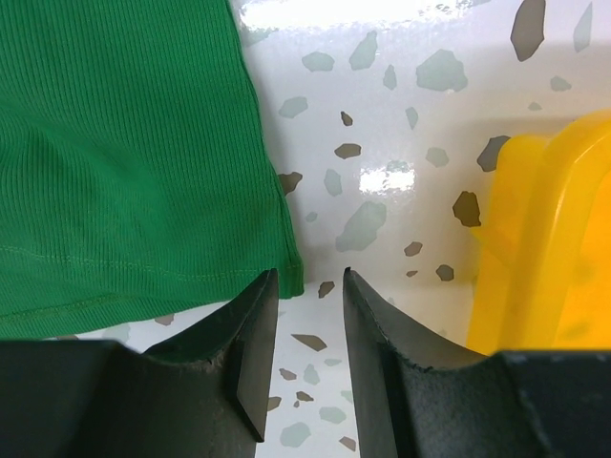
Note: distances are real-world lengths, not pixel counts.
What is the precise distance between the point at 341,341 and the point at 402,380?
0.14m

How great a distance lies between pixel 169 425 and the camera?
0.05 metres

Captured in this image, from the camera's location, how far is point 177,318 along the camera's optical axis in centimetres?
18.0

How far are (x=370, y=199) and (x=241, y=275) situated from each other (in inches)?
2.55

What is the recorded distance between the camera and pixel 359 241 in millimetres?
167

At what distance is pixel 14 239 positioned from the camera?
6.18 inches

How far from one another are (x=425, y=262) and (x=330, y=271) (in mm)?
43

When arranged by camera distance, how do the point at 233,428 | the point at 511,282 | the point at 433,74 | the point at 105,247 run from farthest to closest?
the point at 105,247, the point at 433,74, the point at 511,282, the point at 233,428

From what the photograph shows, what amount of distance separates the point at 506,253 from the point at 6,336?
0.744ft

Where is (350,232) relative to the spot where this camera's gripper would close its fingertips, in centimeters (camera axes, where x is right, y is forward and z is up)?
(1.8, 1.6, 1.9)

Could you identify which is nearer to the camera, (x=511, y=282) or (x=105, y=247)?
(x=511, y=282)

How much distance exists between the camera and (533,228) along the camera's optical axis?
0.342 ft

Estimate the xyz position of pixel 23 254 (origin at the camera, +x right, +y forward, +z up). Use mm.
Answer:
(-126, 161, -8)

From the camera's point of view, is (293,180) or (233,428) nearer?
(233,428)

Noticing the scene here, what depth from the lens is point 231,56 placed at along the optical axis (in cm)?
13.2

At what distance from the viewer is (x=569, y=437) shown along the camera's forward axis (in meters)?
0.03

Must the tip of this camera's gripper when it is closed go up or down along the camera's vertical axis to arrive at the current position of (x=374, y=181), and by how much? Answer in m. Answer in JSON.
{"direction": "up", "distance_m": 0.040}

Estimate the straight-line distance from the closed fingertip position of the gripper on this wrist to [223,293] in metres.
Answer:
0.04

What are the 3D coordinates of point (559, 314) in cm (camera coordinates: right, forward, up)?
(7.1, 10.7, -2.3)

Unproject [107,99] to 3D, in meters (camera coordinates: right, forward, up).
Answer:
(-0.072, 0.130, 0.047)

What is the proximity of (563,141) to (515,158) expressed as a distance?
0.127ft

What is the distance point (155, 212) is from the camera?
0.15m

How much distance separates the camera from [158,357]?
0.223 feet

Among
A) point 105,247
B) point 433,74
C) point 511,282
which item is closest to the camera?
point 511,282

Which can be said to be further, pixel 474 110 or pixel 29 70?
pixel 474 110

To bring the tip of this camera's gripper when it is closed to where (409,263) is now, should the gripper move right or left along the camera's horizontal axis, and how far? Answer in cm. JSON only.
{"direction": "right", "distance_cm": 4.5}

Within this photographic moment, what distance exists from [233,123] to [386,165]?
63 mm
